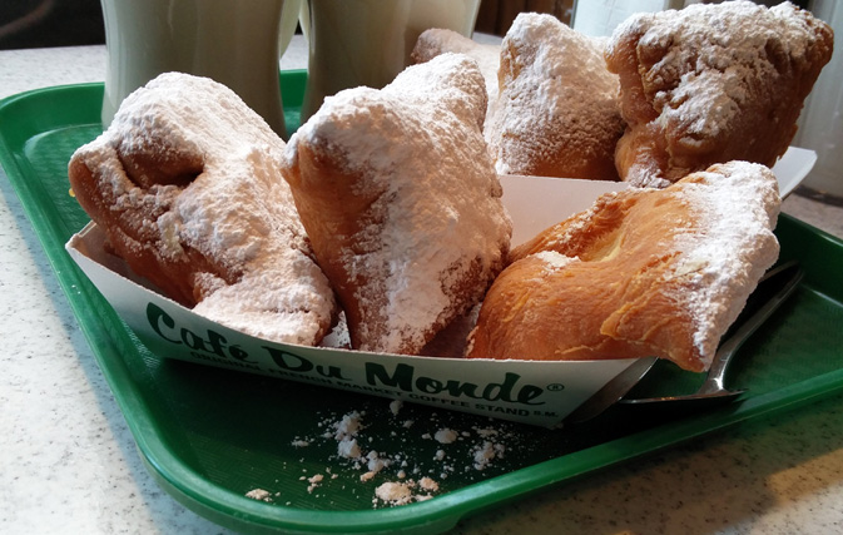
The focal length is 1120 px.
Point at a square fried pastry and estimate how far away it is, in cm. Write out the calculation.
Position in the image: (638, 272)
Edges: (470, 342), (778, 212)
Size in pixels = sqrt((778 - 470)**2 + (342 - 212)**2) = 334 px
Real size ~ 8.5 cm
Distance = focal length * real size / size in pixels = 1120 * 8.5 / 334 = 28.5 cm
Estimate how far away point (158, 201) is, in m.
0.302
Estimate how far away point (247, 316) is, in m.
0.284
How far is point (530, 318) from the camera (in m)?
0.289
